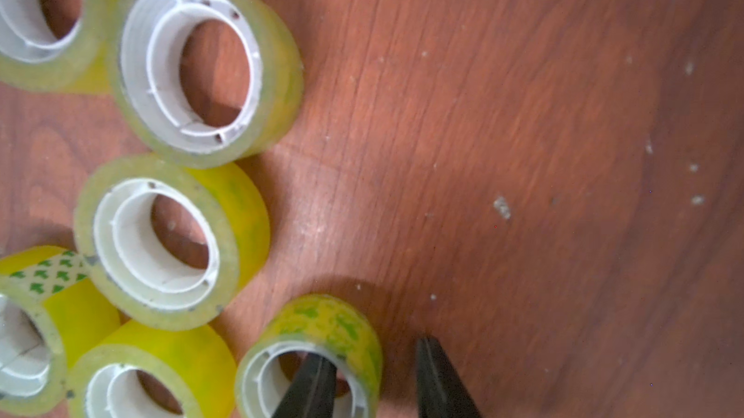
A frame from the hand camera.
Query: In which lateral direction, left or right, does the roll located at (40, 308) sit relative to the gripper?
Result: left
